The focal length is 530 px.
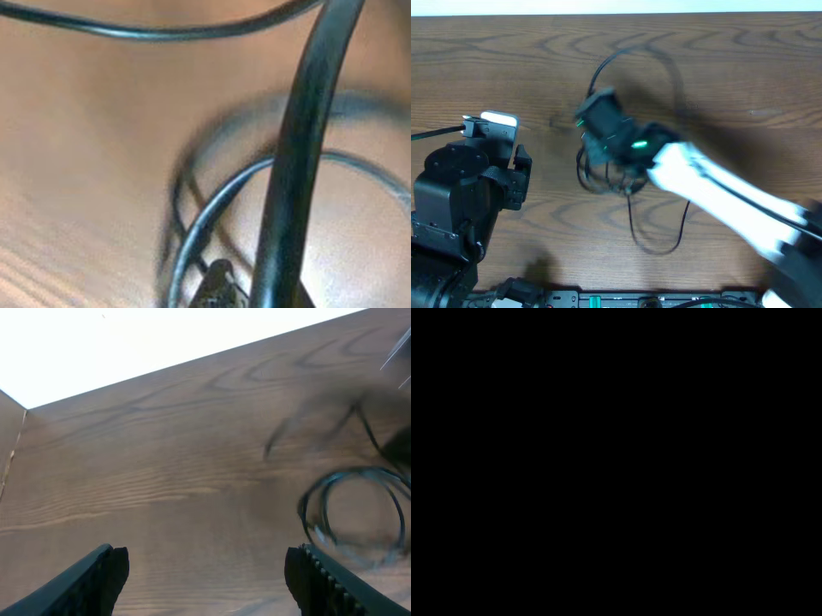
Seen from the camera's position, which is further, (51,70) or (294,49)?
(51,70)

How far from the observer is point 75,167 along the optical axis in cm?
30.0

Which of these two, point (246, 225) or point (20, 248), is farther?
point (20, 248)

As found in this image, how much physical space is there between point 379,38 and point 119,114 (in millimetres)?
144

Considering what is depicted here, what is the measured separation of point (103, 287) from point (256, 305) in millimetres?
237

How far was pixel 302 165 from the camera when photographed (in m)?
0.07

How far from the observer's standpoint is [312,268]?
10.38 inches

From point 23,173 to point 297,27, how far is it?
174mm

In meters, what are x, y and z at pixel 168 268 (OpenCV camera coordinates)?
(-0.018, 0.059, 0.283)

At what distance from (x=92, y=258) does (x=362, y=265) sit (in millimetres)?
143

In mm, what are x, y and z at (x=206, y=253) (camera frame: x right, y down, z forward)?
(1, 51, 278)

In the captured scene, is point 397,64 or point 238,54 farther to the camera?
point 238,54

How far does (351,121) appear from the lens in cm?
26.3

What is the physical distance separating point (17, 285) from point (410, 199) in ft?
0.71

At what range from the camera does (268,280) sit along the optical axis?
0.226ft

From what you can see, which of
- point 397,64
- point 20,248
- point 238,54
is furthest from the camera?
point 20,248

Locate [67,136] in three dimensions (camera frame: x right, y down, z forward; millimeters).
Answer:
(-77, -10, 303)

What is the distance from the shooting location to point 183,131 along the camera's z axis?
28.5 cm

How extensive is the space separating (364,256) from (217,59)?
4.96 inches

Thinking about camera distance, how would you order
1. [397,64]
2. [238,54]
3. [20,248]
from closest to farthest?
[397,64]
[238,54]
[20,248]

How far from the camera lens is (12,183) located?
1.016ft

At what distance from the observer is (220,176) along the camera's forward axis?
27.9 centimetres

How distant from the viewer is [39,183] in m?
0.30
